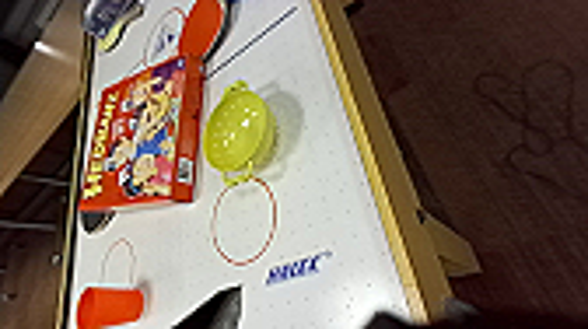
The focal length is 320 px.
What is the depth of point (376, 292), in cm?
30.5
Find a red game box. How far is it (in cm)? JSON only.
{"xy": [138, 173], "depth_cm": 54.5}
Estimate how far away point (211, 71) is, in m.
0.58
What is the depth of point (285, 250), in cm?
38.1
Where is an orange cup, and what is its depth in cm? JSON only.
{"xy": [110, 306], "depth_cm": 48.9}
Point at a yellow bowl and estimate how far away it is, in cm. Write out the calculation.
Pixel: (239, 131)
Edge pixels: (222, 168), (258, 96)
Size in the image = √((258 - 222)² + (168 - 96)²) = 80 px
Physical size ≈ 11.4 cm
Depth = focal length · physical size / size in the image = 320 · 11.4 / 80 = 45.6 cm
